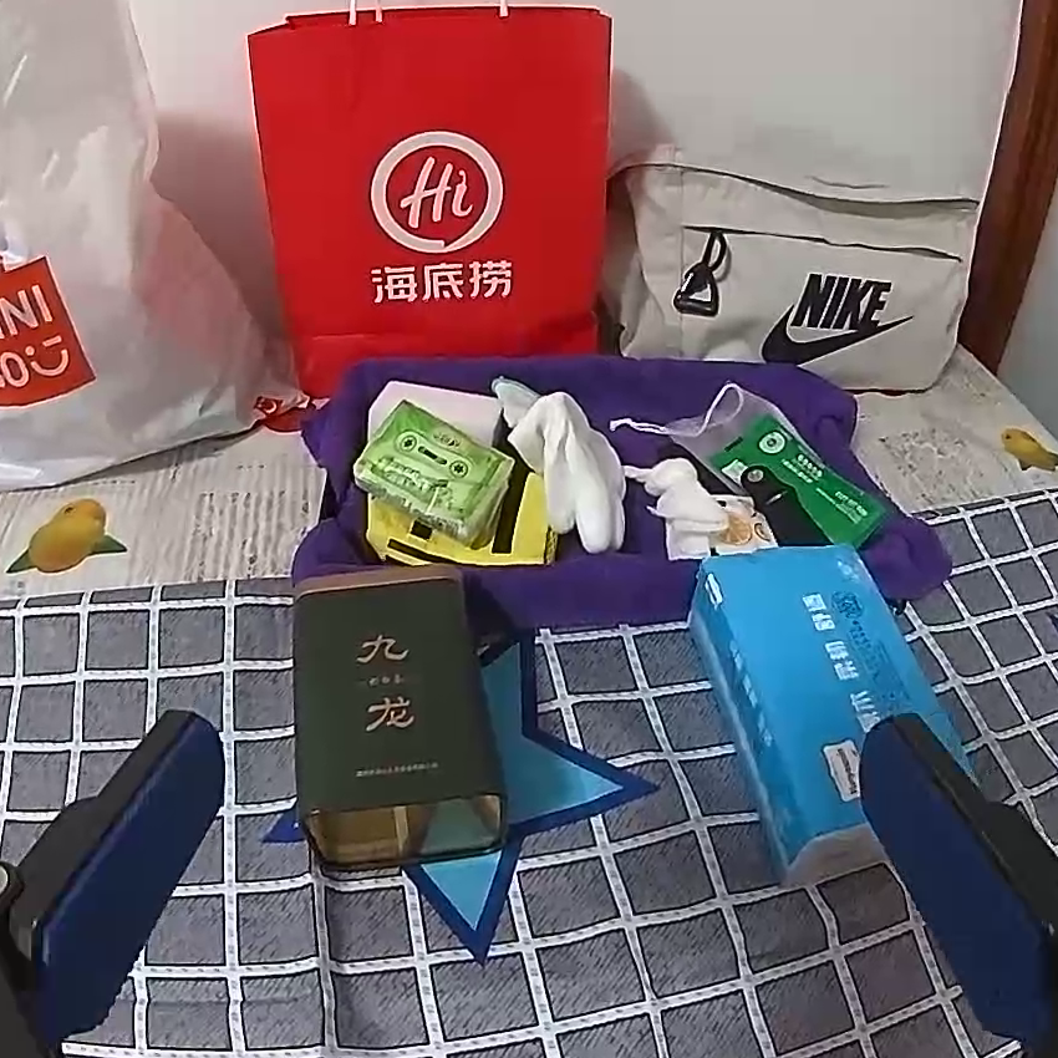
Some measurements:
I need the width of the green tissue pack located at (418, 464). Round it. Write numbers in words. Five centimetres
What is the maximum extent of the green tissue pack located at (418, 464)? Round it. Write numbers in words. Eight centimetres
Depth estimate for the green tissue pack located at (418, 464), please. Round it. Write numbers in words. Forty centimetres
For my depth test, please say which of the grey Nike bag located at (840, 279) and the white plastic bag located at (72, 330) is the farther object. The grey Nike bag
